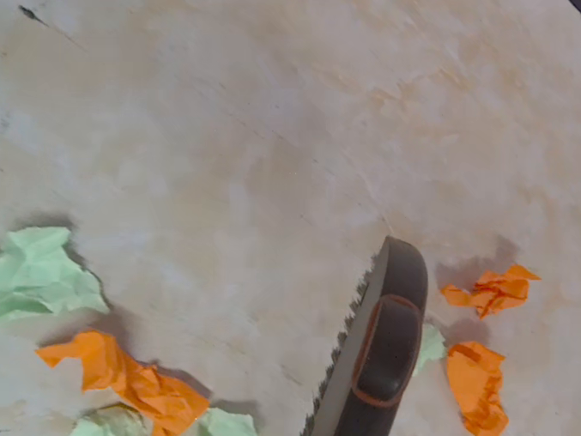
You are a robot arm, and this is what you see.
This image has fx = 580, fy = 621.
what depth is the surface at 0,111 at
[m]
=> The surface at 0,111 has a depth from the camera of 0.311m.
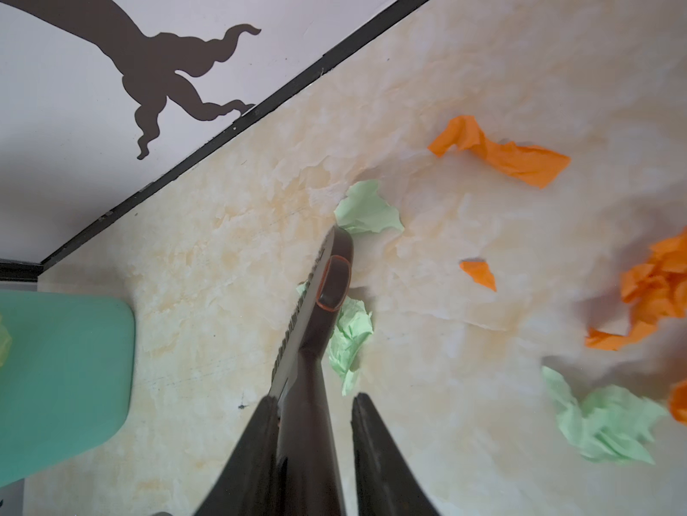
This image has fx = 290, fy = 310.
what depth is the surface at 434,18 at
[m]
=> The surface at 434,18 has a depth from the camera of 0.259m.
